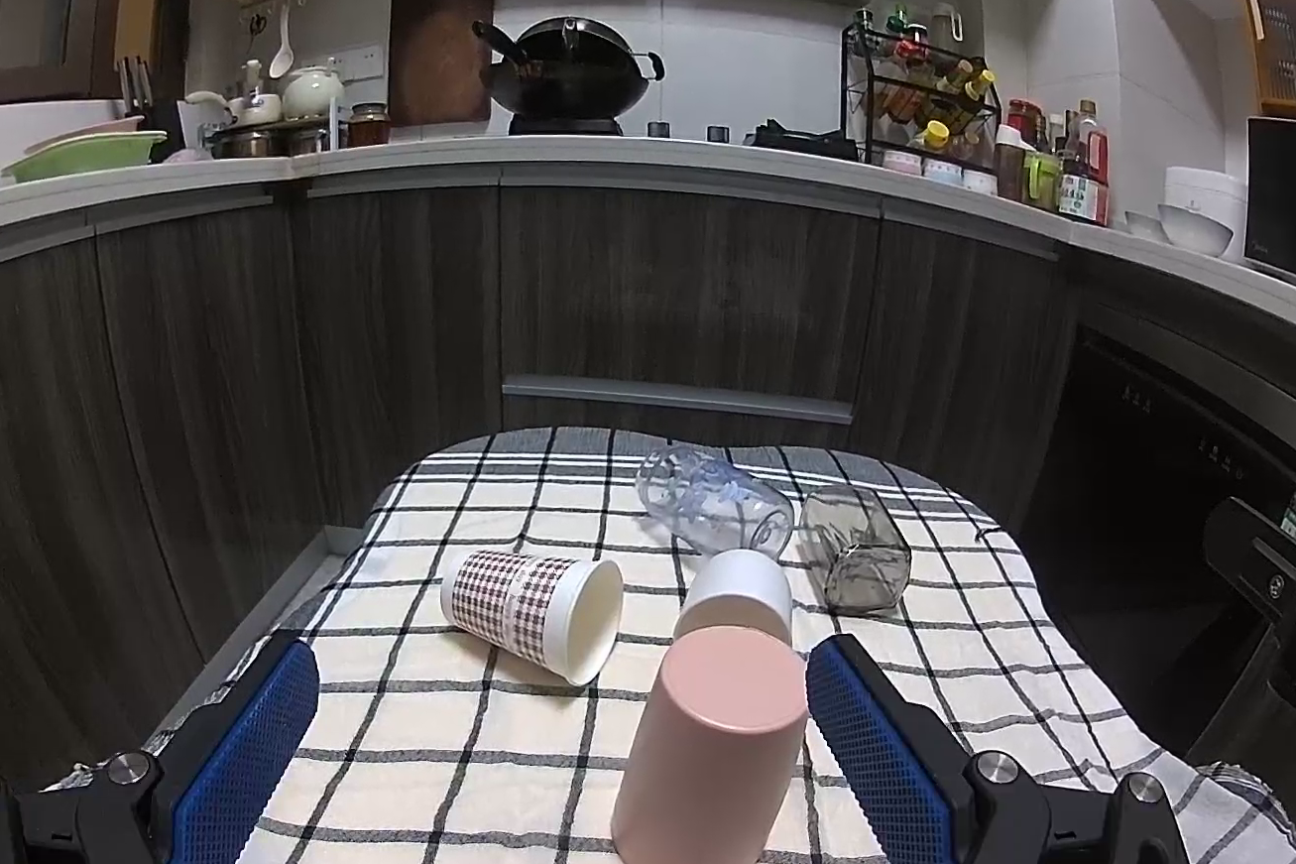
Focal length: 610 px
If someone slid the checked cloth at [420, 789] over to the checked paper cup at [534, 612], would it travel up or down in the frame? up
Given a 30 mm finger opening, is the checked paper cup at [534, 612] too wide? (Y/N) Y
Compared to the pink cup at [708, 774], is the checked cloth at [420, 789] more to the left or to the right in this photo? left
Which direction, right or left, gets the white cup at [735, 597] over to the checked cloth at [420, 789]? left
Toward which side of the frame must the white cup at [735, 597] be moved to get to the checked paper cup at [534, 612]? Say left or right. left
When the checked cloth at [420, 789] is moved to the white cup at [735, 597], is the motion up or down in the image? up
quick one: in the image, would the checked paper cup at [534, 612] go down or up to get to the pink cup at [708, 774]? down
